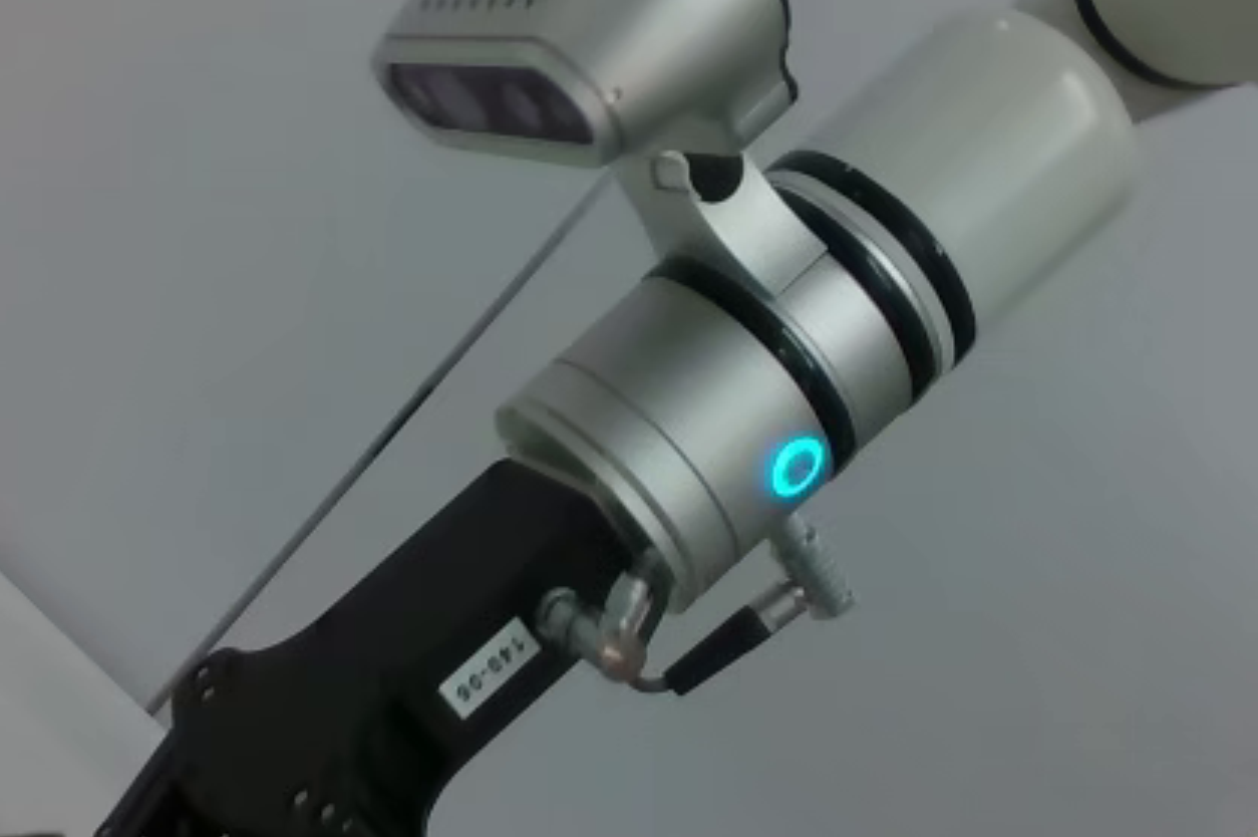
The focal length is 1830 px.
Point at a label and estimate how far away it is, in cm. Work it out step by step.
Location: (458, 684)
Edges: (450, 706), (529, 632)
Apparent span = sqrt((529 - 450)**2 + (706 - 632)**2) = 108 px
True span ~ 2.3 cm
Depth = focal length * true span / apparent span = 1830 * 2.3 / 108 = 39.0 cm
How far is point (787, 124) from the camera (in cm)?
80.3
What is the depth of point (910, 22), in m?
0.796
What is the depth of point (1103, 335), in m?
0.773
